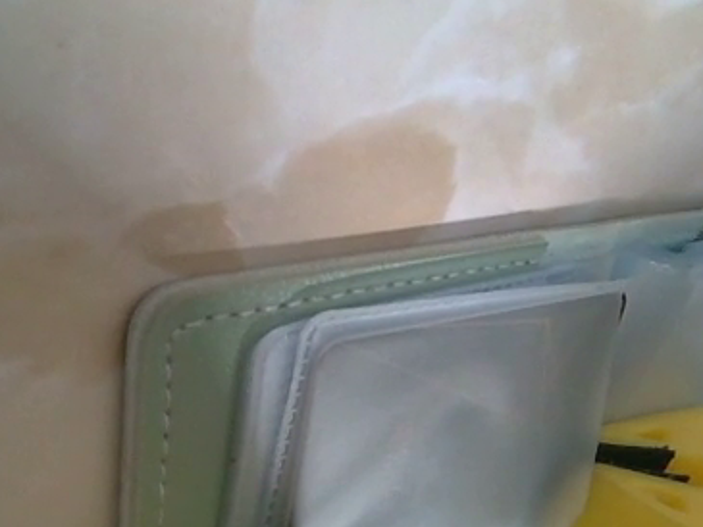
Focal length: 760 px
The point at (339, 383) is how far from the point at (287, 320)? In cm, please.
1.3 centimetres
Is the point at (339, 383) nearer than 11 centimetres to the camera or not? (yes/no)
yes
Can you tell how far the point at (532, 83) is from the camera? In cm, please.
9.2 centimetres
The point at (287, 320) or the point at (547, 274): which one is farther away from the camera?
the point at (547, 274)
Along the viewing direction, how far away is the point at (232, 206)? In cm, please.
7.1 centimetres
Measure how far the point at (501, 37) and the point at (547, 274) are from each other. In cm, please.
3.5 centimetres
